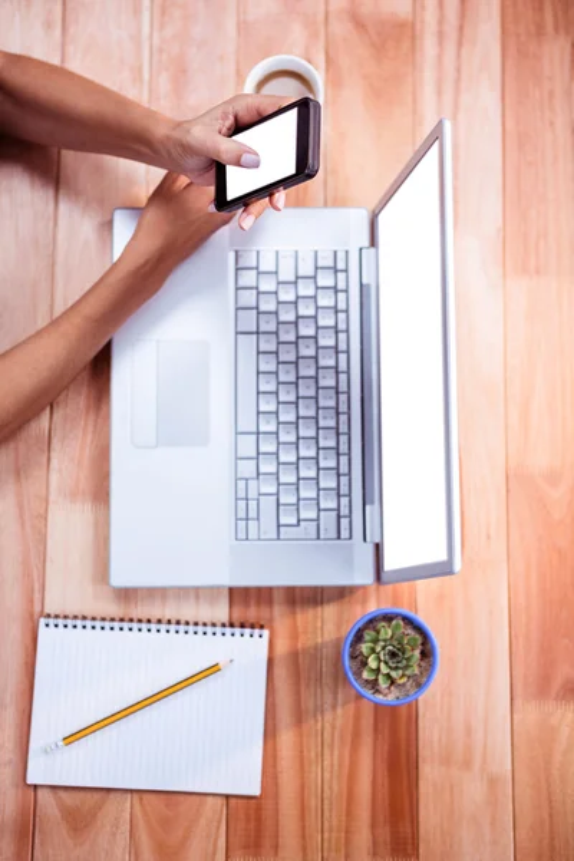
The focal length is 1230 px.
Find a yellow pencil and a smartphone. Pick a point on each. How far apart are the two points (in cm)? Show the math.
Yellow pencil: at (137, 706), depth: about 113.9 cm
Smartphone: at (276, 155), depth: about 98.1 cm
Gap in the image plane: about 49.2 cm
Depth gap = 113.9 - 98.1 = 15.8 cm
Straight-line distance = sqrt(gap in the image plane^2 + depth gap^2) = sqrt(49.2^2 + 15.8^2) = 51.7 cm
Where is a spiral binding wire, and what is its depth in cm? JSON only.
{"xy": [157, 624], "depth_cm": 115.4}
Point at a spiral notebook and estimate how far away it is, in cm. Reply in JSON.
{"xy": [161, 729], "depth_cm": 114.6}
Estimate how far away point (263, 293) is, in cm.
111.8
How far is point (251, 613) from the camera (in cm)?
116.4
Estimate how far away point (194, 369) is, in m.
1.119
